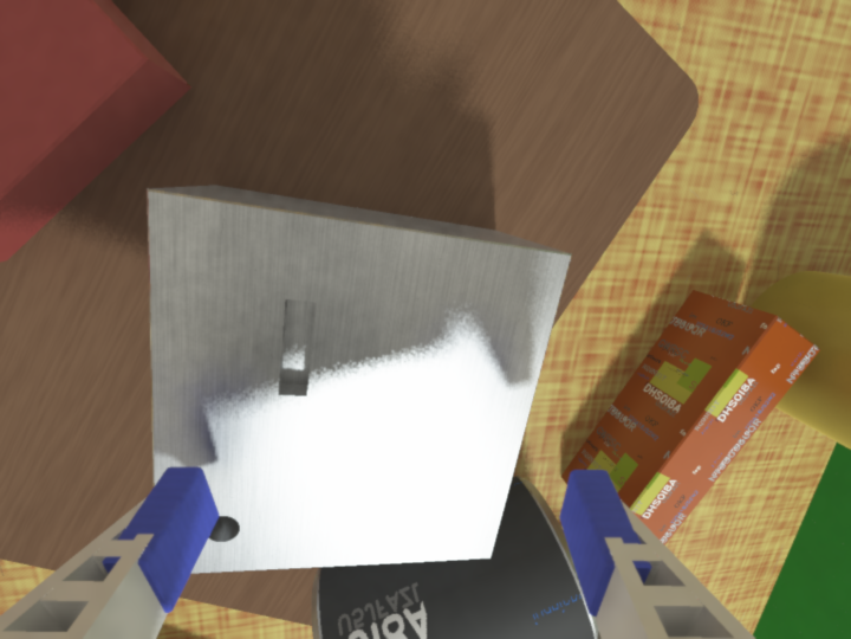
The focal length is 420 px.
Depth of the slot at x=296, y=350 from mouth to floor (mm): 7 millimetres
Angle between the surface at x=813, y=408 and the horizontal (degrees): 88 degrees
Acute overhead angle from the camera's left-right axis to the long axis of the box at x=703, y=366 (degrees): 59 degrees
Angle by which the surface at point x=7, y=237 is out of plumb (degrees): 0 degrees
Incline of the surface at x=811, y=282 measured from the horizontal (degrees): 88 degrees
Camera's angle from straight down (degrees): 22 degrees
